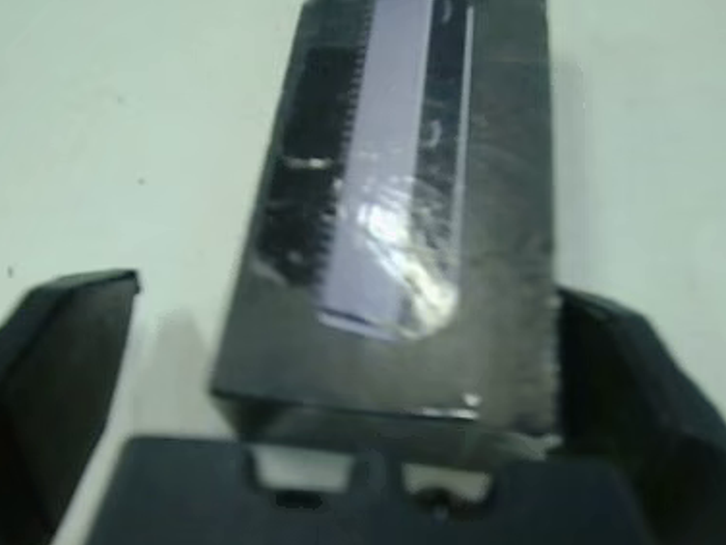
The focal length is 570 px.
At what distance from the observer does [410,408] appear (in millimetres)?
79

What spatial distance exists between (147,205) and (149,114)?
0.030m

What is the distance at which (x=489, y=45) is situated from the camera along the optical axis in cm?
12.1

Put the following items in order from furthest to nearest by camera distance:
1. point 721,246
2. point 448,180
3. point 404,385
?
point 721,246
point 448,180
point 404,385

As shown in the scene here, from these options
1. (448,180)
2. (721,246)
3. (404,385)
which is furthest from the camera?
(721,246)

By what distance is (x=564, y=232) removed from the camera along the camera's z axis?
0.130 metres

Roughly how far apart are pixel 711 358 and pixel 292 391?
84mm

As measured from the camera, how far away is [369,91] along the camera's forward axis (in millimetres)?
115

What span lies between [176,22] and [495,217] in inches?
4.92

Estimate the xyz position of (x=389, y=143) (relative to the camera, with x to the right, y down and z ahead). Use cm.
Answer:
(0.5, -2.3, 10.7)

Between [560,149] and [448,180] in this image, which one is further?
[560,149]

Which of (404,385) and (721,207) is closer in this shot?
(404,385)

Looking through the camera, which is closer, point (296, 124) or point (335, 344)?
point (335, 344)

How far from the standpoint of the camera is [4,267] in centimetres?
13.0

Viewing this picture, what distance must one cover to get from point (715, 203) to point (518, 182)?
60 mm

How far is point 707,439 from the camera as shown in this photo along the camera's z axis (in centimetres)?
6.9

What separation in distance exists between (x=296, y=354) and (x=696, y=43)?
5.55 inches

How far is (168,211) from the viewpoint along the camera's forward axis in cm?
13.7

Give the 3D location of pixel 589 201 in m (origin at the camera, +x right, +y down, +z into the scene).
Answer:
(0.051, -0.015, 0.134)

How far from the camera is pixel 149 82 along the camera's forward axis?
16.0cm

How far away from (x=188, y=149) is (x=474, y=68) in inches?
2.85

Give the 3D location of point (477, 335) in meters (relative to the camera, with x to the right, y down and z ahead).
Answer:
(0.017, 0.009, 0.085)

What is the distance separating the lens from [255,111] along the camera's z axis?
0.153m
